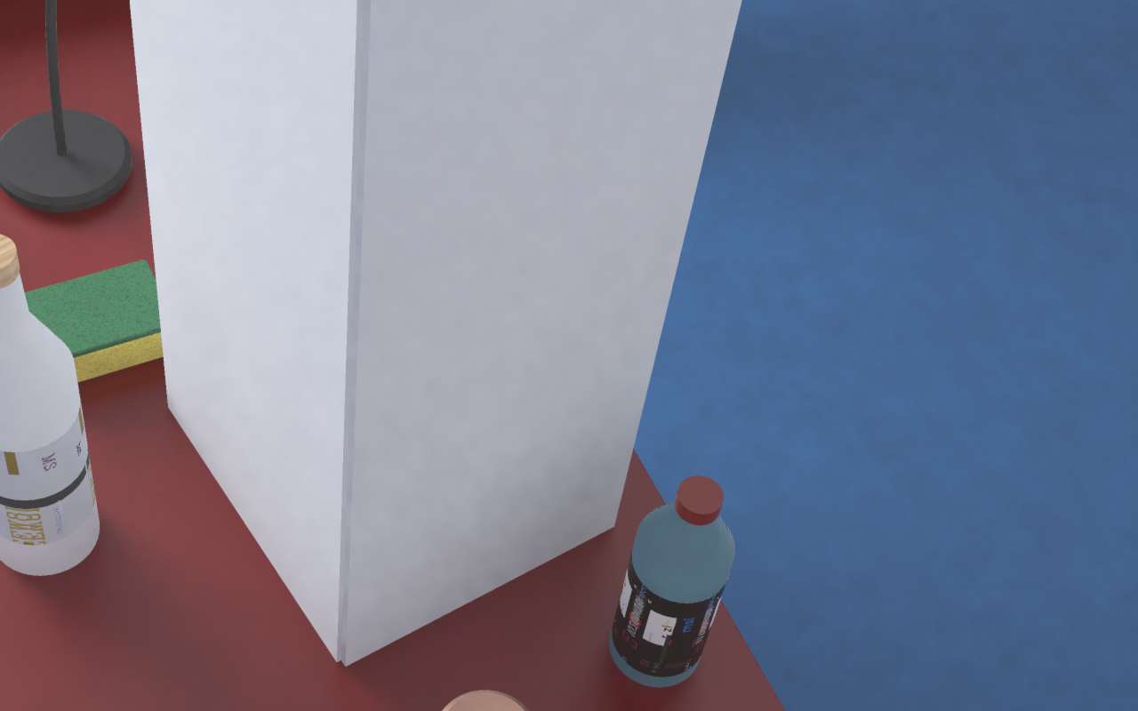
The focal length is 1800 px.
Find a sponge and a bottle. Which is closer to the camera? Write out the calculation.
Sponge: at (103, 318), depth ≈ 138.2 cm
Bottle: at (673, 586), depth ≈ 117.5 cm
Depths: 117.5 < 138.2
Closer to the camera: bottle
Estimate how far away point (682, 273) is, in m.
2.721
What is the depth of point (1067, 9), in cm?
323.5
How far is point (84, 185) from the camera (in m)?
1.492
